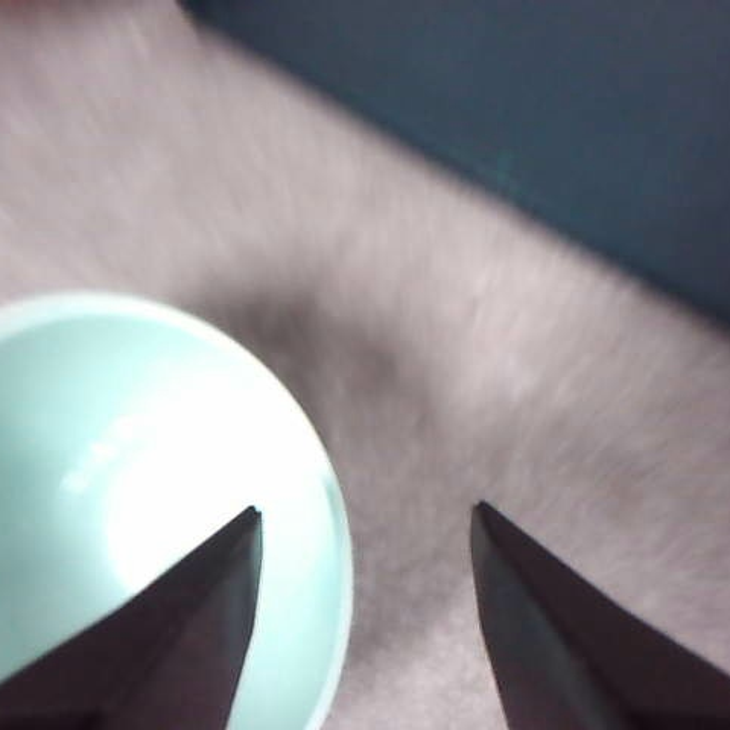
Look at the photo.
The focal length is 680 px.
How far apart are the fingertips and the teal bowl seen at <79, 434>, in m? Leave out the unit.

0.112

